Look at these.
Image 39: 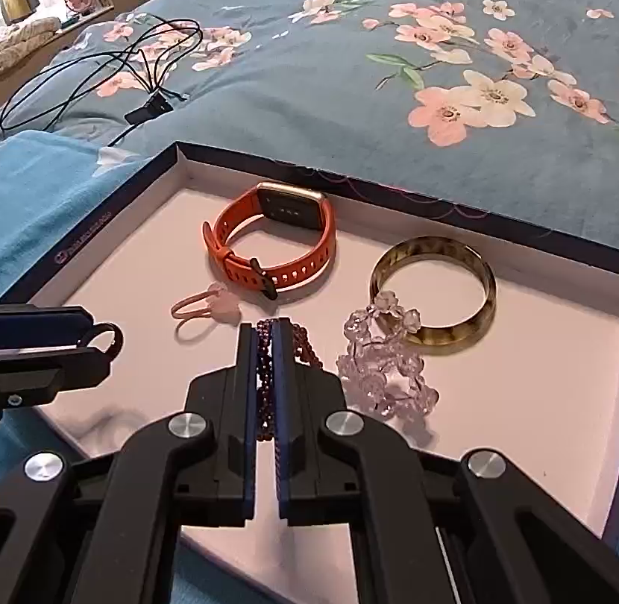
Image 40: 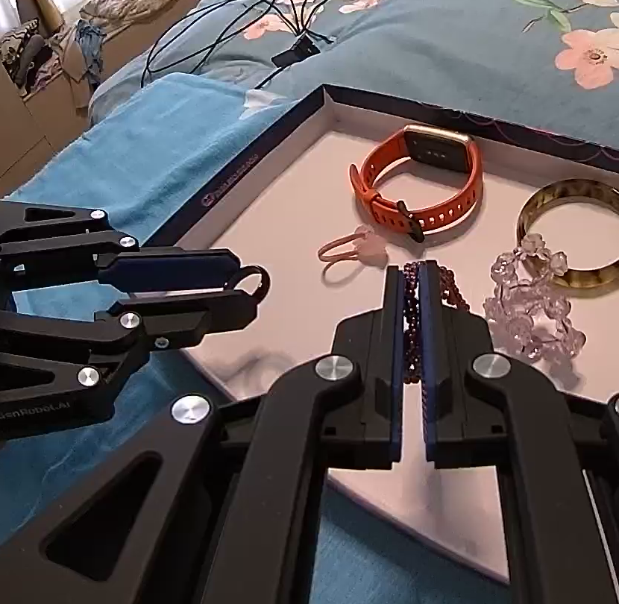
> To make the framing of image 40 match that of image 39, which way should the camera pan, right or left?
right
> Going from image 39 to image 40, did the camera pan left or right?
left
